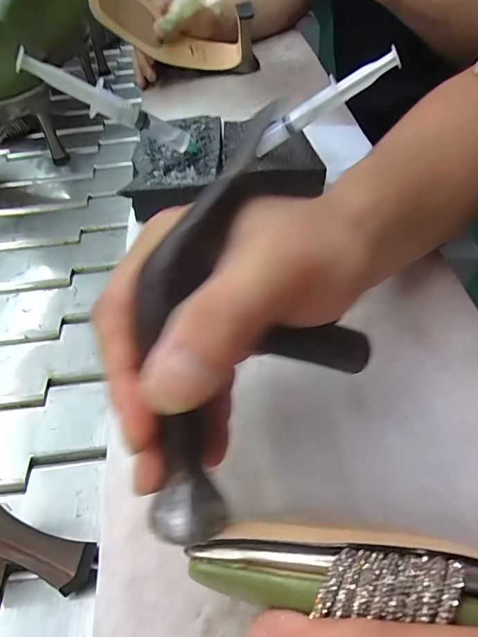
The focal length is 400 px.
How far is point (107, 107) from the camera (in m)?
0.312
